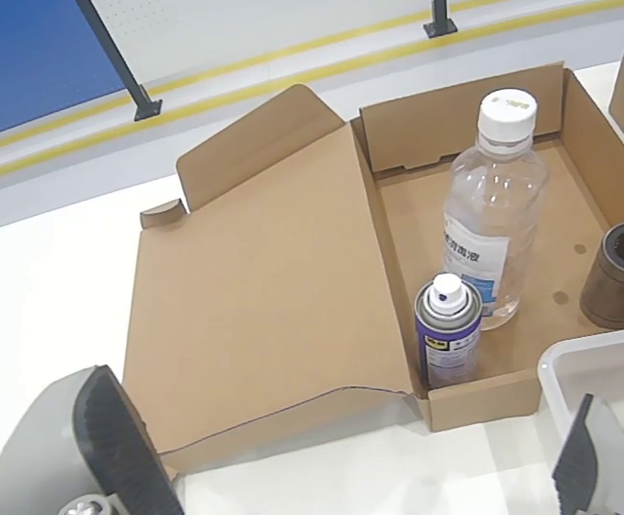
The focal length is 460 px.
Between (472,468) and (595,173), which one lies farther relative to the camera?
(595,173)

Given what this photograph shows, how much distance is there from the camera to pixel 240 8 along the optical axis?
237.5 centimetres

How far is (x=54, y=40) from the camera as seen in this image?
239.8cm

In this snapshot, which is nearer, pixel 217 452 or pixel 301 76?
pixel 217 452

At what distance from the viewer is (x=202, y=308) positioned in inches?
17.35

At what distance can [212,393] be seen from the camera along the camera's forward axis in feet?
1.213

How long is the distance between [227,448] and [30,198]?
2.477 m

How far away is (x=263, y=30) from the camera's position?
8.045 feet

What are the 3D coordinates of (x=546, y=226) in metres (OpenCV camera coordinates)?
(0.221, -0.031, 0.428)

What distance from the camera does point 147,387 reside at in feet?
1.340

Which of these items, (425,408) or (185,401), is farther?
(185,401)

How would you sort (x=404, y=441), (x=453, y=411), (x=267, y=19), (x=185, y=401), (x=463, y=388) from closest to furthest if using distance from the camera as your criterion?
(x=463, y=388)
(x=453, y=411)
(x=404, y=441)
(x=185, y=401)
(x=267, y=19)

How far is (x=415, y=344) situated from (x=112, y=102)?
266.6 centimetres

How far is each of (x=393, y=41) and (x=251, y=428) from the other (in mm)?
2454

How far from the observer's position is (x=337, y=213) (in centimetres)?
42.4

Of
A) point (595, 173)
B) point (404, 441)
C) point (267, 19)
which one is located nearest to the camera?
point (404, 441)

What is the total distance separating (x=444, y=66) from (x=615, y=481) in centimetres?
237.7

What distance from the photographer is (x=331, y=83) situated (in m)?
2.353

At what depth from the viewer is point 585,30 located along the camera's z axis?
7.018 feet

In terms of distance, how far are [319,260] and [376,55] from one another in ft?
7.263

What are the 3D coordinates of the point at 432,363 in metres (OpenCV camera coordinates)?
(0.086, 0.074, 0.315)

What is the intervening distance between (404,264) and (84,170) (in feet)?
7.667

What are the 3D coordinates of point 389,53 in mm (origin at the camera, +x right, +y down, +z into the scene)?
(369, -946, 2366)
